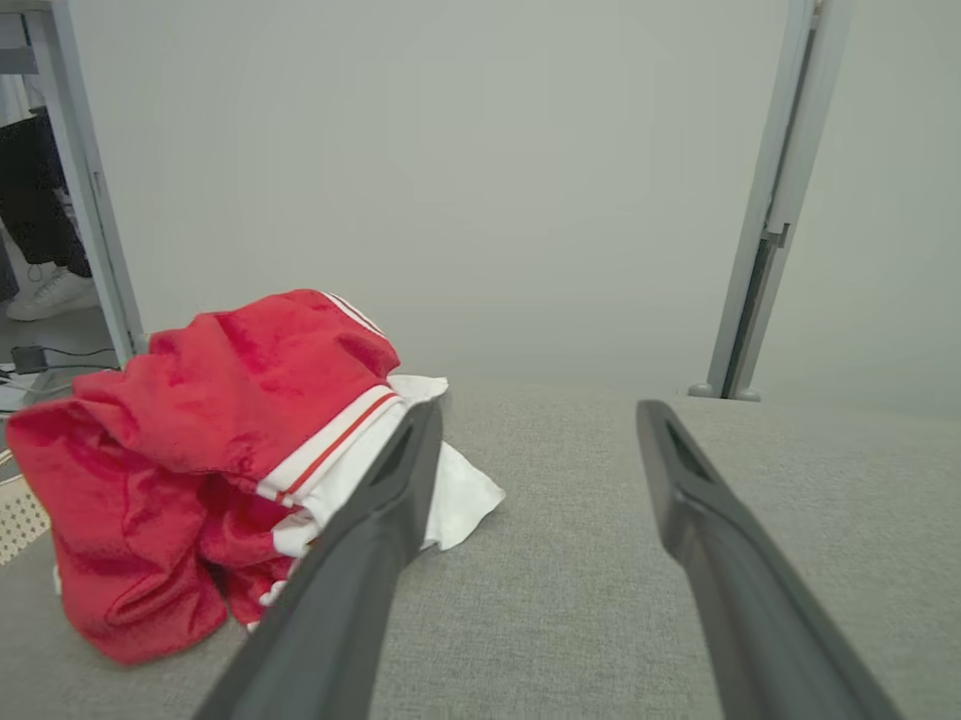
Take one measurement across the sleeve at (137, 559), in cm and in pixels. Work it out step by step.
Actual span ≈ 10.5 cm
Edges: (90, 415), (169, 653)
Span in pixels = √((169 - 90)² + (653 - 415)²) = 251 px
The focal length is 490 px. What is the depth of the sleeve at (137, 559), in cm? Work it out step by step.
Depth = focal length · actual span / span in pixels = 490 · 10.5 / 251 = 20.5 cm
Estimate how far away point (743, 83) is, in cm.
62.5
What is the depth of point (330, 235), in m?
0.732
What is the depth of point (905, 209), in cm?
66.3
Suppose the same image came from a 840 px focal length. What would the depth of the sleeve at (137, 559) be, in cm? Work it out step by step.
Depth = focal length · actual span / span in pixels = 840 · 10.5 / 251 = 35.1 cm
